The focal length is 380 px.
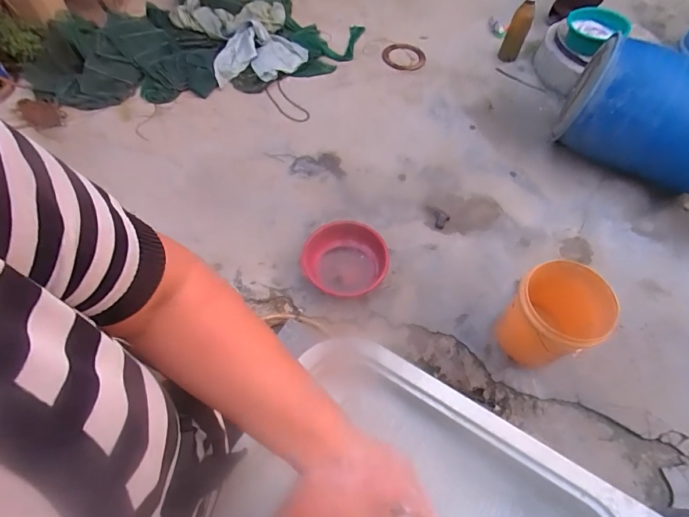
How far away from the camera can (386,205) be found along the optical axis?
188.6cm

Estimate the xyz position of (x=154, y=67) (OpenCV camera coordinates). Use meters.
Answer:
(-1.194, -1.197, 2.404)

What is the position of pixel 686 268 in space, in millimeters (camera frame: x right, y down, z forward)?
(1778, 50, 1990)

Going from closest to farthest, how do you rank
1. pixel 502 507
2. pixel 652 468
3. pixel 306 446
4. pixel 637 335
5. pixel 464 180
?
pixel 306 446, pixel 502 507, pixel 652 468, pixel 637 335, pixel 464 180

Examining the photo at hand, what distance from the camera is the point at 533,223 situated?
83.34 inches

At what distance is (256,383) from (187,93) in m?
2.557

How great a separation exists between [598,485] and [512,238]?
1701 mm

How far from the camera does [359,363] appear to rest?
1.973 ft

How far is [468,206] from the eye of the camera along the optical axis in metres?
2.064

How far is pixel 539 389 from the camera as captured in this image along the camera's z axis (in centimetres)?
162.2

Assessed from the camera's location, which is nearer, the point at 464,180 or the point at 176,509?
the point at 176,509

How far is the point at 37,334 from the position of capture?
0.595 ft

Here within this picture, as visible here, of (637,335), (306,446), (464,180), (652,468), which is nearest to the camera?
(306,446)

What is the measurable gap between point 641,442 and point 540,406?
38.8 cm

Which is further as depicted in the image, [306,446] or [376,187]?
[376,187]

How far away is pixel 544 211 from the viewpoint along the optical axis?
216.2cm

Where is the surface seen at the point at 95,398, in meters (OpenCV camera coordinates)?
(-0.128, 0.072, 0.197)

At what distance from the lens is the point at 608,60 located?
6.764ft

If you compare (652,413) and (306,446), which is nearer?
(306,446)

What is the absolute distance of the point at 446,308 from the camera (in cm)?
181.6

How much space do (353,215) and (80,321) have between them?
67.18 inches

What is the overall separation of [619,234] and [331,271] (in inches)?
63.29

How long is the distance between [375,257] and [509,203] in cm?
97.3
